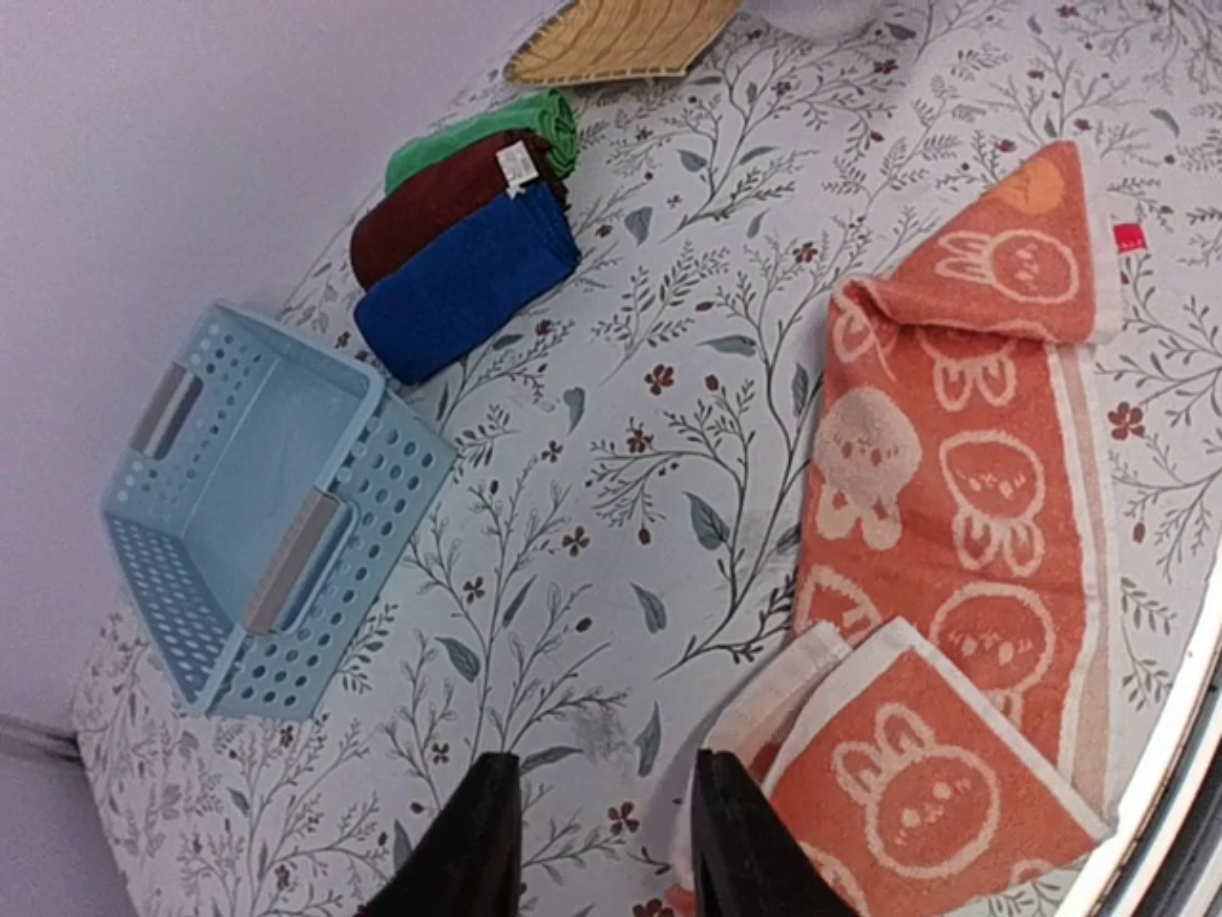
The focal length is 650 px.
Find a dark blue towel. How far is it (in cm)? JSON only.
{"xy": [499, 258], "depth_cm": 36.5}
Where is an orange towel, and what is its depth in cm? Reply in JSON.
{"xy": [957, 516], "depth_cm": 22.3}
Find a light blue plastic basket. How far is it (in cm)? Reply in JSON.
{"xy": [270, 495], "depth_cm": 44.2}
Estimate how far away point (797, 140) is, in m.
0.365
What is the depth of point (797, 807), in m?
0.208
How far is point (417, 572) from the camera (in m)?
0.351
